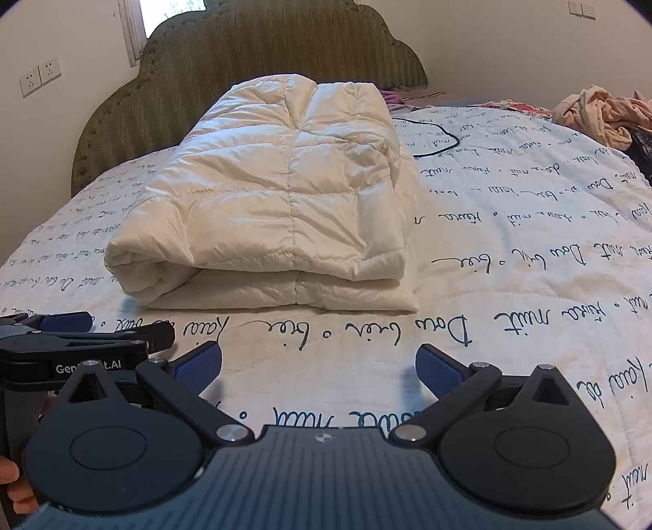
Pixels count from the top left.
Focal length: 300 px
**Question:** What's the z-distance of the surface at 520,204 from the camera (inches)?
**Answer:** 11.2 inches

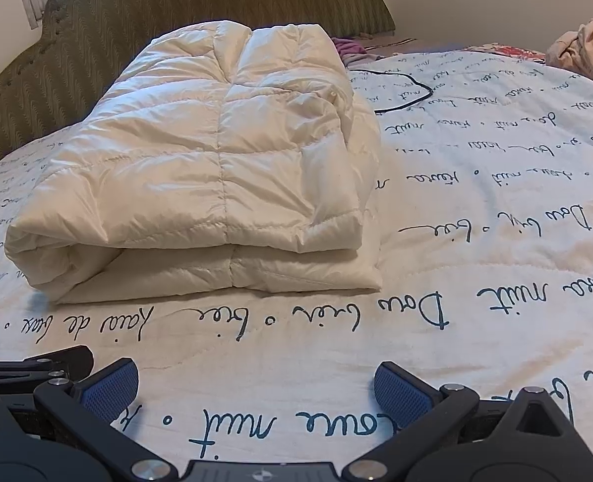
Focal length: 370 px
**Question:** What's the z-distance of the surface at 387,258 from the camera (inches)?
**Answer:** 8.6 inches

